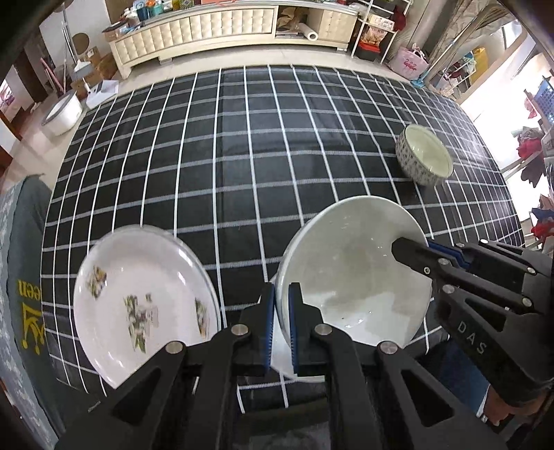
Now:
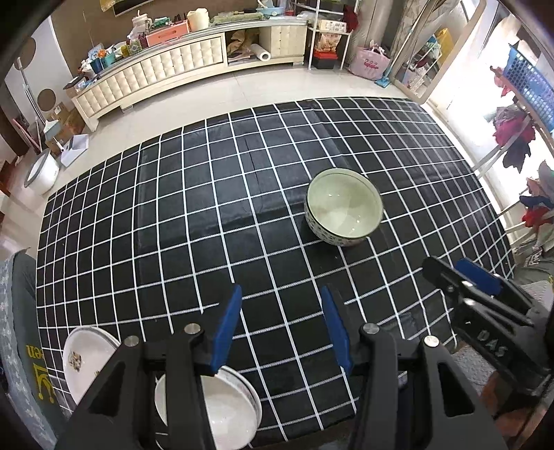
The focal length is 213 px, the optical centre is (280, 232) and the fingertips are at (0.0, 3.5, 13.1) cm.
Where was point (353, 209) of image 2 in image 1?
[425, 159]
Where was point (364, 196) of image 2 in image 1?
[436, 152]
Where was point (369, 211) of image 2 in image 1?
[440, 165]
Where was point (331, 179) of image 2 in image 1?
[414, 132]
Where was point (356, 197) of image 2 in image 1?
[429, 151]
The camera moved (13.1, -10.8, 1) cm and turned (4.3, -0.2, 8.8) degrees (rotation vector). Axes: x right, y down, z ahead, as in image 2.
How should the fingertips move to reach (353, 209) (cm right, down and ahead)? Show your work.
Match in image 1: (425, 159)
Lens distortion: too large to triangulate
Estimated depth ≈ 30.2 cm
Right of the camera ≈ 10.8 cm
Down from the camera ≈ -3.4 cm
Offset = (right, down, depth) - fingertips = (10.8, -3.4, 30.2) - (0.0, 3.5, 13.1) = (10.8, -6.9, 17.1) cm
Would the fingertips close on that exact spot? no
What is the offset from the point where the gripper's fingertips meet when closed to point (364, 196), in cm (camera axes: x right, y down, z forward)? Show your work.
Match in image 1: (436, 152)
Lens distortion: too large to triangulate
Estimated depth ≈ 28.1 cm
Right of the camera ≈ 11.9 cm
Down from the camera ≈ -5.1 cm
Offset = (right, down, depth) - fingertips = (11.9, -5.1, 28.1) - (0.0, 3.5, 13.1) = (11.9, -8.6, 15.0) cm
Would the fingertips close on that exact spot? no
